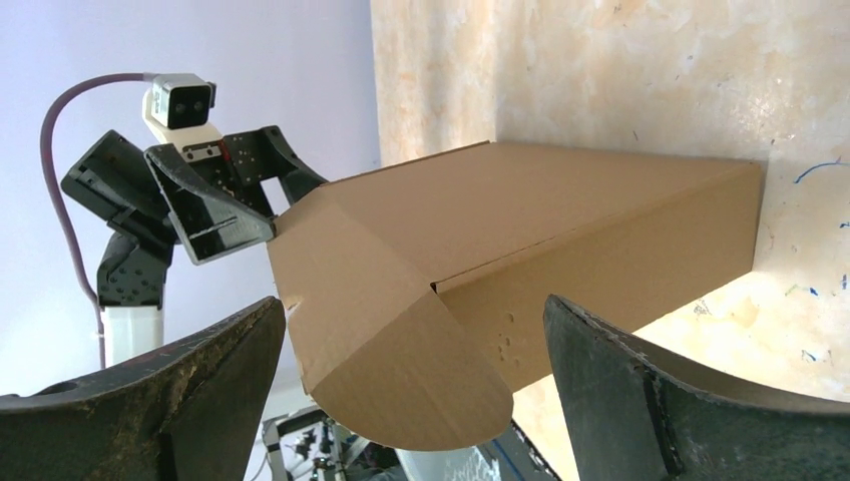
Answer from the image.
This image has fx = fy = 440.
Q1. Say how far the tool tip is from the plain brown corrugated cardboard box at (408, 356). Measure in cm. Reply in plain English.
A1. The gap from the gripper tips to the plain brown corrugated cardboard box is around 1.8 centimetres.

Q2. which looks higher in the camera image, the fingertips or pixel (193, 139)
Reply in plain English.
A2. In the camera image, pixel (193, 139) appears higher than the fingertips.

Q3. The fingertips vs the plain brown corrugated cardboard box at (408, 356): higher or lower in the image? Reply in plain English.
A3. In the image, the fingertips appear higher than the plain brown corrugated cardboard box at (408, 356).

